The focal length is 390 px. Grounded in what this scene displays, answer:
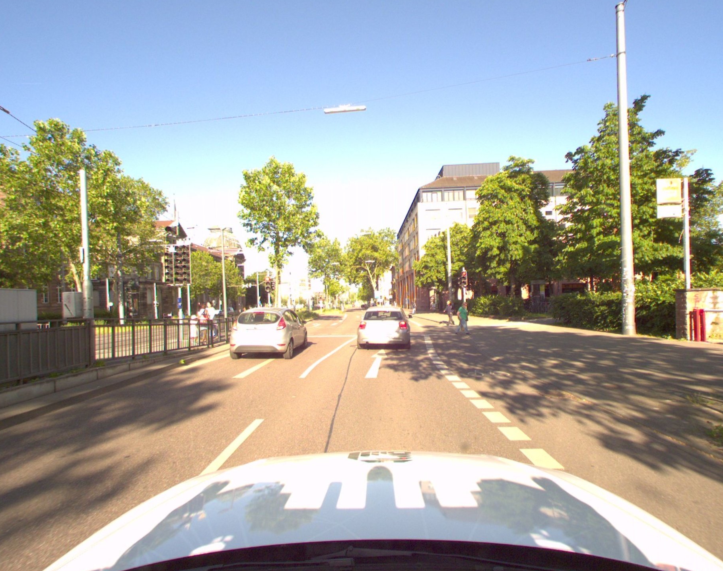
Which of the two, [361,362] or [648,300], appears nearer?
[361,362]

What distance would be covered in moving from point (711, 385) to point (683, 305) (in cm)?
706

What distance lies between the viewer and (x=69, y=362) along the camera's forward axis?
6909 millimetres

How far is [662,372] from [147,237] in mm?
46608

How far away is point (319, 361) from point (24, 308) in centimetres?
609

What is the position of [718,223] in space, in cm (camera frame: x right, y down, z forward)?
(3464, -591, 3658)

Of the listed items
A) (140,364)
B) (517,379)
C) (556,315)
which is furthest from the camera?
(556,315)

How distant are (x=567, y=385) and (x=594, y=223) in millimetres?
12303

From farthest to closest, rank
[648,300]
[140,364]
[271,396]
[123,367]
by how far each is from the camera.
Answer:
[648,300] → [140,364] → [123,367] → [271,396]

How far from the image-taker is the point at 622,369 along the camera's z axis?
7.74m

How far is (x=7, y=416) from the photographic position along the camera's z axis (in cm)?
507

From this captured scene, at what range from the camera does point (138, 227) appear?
4314 cm

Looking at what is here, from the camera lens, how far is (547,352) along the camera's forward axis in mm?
10560

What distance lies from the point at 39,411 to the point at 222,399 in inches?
93.1

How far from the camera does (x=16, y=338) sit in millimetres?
5934

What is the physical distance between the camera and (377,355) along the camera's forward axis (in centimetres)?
1131

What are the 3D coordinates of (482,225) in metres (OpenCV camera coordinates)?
(8.94, -4.32, 28.18)

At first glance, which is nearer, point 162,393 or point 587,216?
point 162,393

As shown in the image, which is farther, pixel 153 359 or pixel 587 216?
pixel 587 216

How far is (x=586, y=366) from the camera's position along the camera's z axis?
8.33m

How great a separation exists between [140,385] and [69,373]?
44.0 inches

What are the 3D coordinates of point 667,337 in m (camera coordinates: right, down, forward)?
(10.03, 1.68, 12.21)

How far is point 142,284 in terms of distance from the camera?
69270 mm
